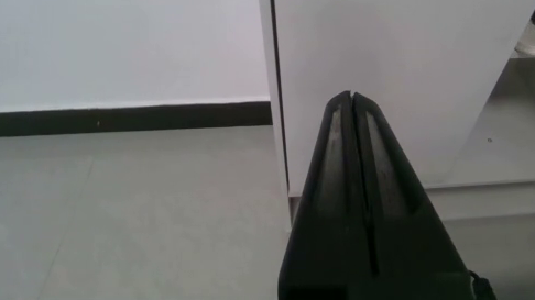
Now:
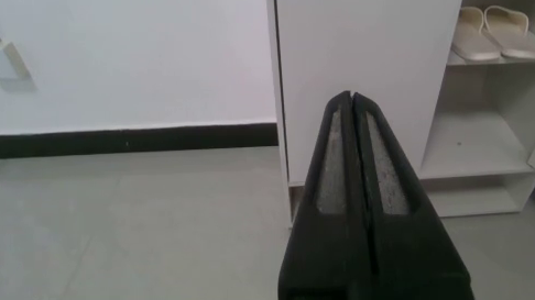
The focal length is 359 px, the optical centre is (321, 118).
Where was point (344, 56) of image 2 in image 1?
[365, 58]
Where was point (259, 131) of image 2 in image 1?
[253, 109]
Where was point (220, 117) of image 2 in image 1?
[206, 95]
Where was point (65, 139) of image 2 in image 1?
[23, 118]
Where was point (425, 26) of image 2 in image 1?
[485, 19]
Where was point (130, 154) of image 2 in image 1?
[103, 135]
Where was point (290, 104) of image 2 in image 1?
[288, 116]
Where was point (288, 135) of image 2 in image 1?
[286, 149]
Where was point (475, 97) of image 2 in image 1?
[511, 78]
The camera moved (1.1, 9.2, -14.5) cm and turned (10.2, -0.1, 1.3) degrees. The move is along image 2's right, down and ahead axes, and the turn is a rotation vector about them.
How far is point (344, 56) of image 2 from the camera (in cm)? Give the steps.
Same point in image 1: (365, 58)
Lens distortion: small
Without the rotation = (365, 58) rotated by (-10.2, 0.1, -1.3) degrees = (364, 121)
Parallax in y = 121 - 56 = 65 px
Pixels from centre = 121 - 118 = 3 px
Depth = (focal length * move down - pixels from centre * move ahead) / parallax = (359 * 9.2 - 3 * (-14.5)) / 65 = (3302.8 - (-43.5)) / 65 = 3346.3 / 65 = 51.5 cm
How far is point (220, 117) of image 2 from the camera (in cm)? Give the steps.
Same point in image 1: (206, 95)
Lens distortion: small
Without the rotation = (206, 95) rotated by (-10.2, 0.1, -1.3) degrees = (206, 162)
Parallax in y = 162 - 117 = 45 px
Pixels from centre = 162 - 118 = 44 px
Depth = (focal length * move down - pixels from centre * move ahead) / parallax = (359 * 9.2 - 44 * (-14.5)) / 45 = (3302.8 - (-638)) / 45 = 3940.8 / 45 = 87.6 cm
